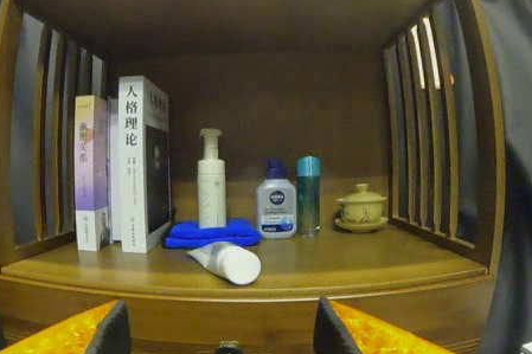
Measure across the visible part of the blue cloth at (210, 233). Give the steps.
Physical span ≈ 12.8 cm
Opposite edges: (167, 235), (257, 231)
Span in the image = √((257 - 167)² + (235 - 231)²) = 90 px
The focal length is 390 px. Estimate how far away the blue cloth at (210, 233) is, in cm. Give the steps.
Depth = focal length · physical span / span in the image = 390 · 12.8 / 90 = 55.5 cm
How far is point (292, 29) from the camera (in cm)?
58.7
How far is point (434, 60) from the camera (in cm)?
50.4
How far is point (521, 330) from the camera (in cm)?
79.2
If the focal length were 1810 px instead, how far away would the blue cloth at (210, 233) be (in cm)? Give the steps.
Depth = focal length · physical span / span in the image = 1810 · 12.8 / 90 = 257.4 cm
